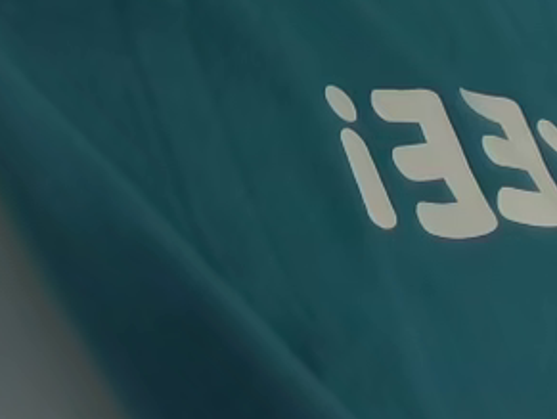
Of the surface at [39, 194] and the surface at [236, 192], the camera is closer to the surface at [39, 194].
From where the picture was taken, the surface at [513, 14] is about 44 centimeters away.
For the surface at [490, 157] versus the surface at [253, 132], the deeper object is the surface at [490, 157].
The distance from the camera to the surface at [418, 117] exceeds that to the surface at [226, 278] by 8 centimeters.
